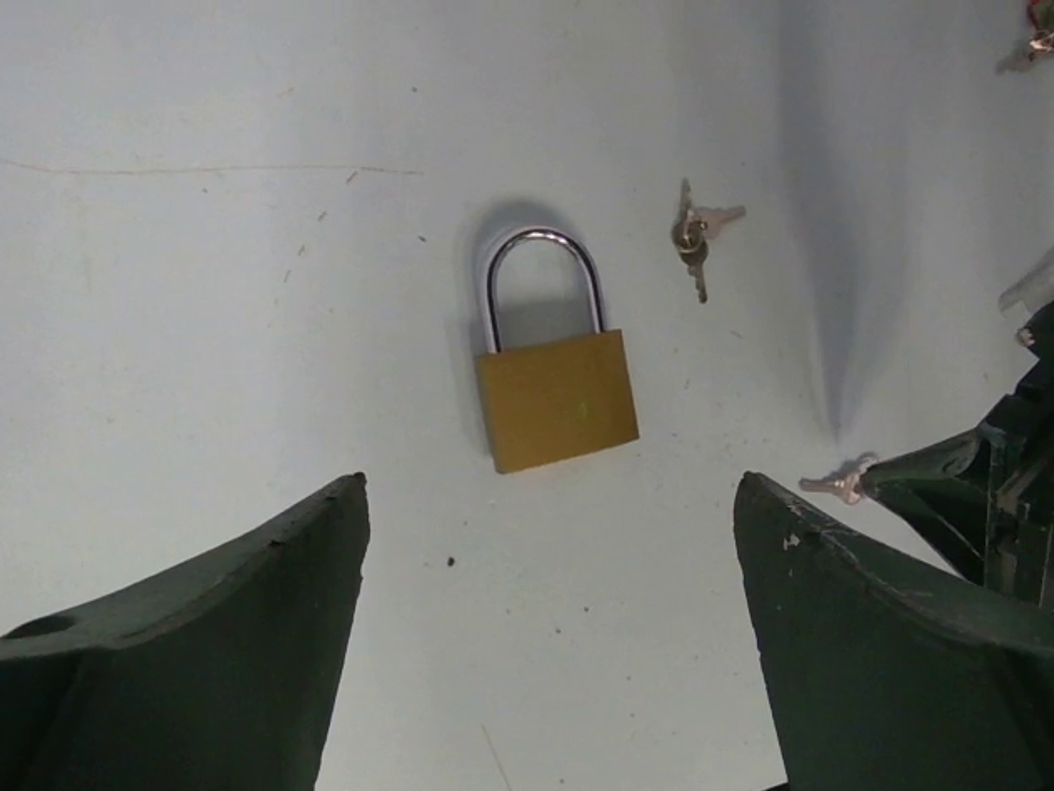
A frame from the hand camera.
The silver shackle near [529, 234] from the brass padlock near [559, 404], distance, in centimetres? 7.4 centimetres
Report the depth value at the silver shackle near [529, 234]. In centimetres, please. 30.6 centimetres
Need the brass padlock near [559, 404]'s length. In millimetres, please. 98 millimetres
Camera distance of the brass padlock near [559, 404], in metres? 0.301 metres
